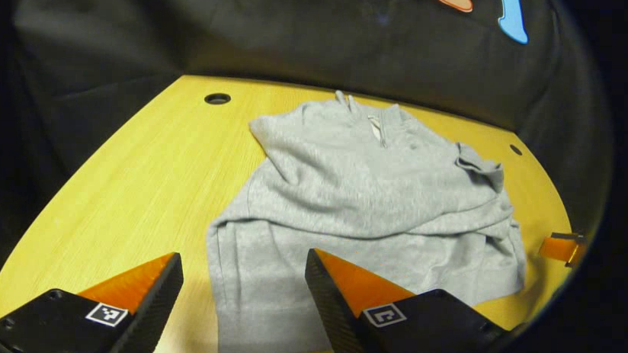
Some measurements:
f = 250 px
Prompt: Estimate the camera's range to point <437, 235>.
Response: Its depth is about 10.9 inches.

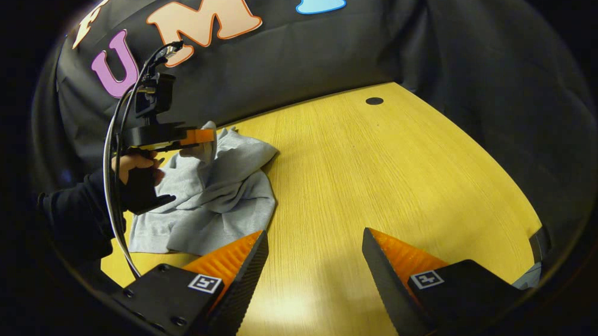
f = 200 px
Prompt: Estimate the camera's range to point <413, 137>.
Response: Its depth is about 13.9 inches.

